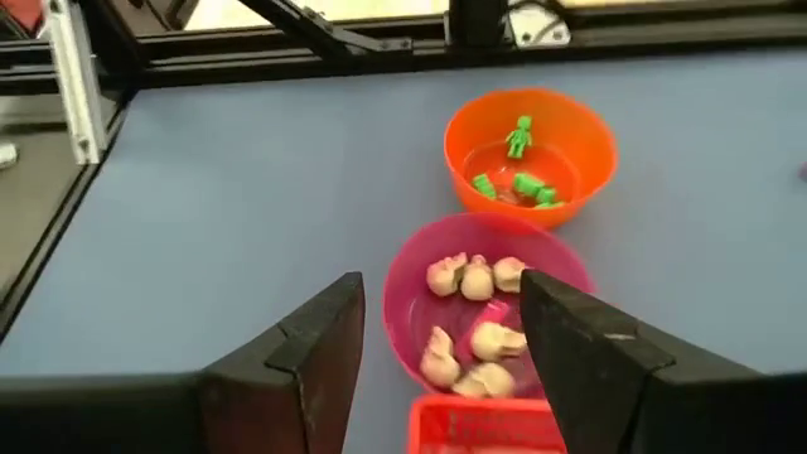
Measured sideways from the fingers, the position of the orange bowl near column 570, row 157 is 0.12 m right.
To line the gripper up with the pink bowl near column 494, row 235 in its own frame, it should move 0.05 m right and 0.04 m down.
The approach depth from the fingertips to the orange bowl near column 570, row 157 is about 0.22 m.
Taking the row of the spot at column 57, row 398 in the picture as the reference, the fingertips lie above it.
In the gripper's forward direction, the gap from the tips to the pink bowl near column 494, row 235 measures 0.15 m.
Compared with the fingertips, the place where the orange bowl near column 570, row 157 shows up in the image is higher.
